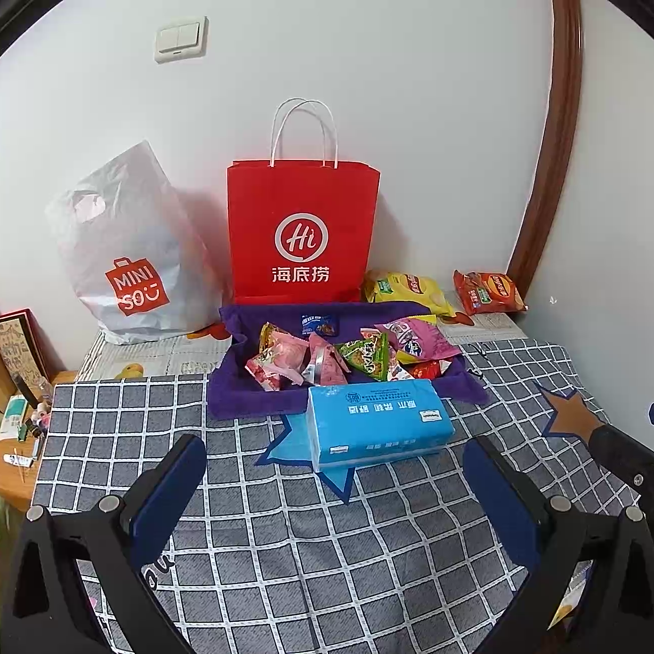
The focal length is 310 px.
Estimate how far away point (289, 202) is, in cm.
42.1
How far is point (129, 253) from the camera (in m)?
0.357
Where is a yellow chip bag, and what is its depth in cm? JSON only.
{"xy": [383, 287], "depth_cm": 58.6}
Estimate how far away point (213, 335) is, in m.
0.501
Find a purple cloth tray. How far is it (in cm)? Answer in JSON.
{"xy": [234, 394], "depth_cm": 35.7}
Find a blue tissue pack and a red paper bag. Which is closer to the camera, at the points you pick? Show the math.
Blue tissue pack: at (380, 421), depth ~ 32.3 cm
Red paper bag: at (299, 219), depth ~ 44.1 cm
Depths: 32.3 < 44.1
Closer to the camera: blue tissue pack
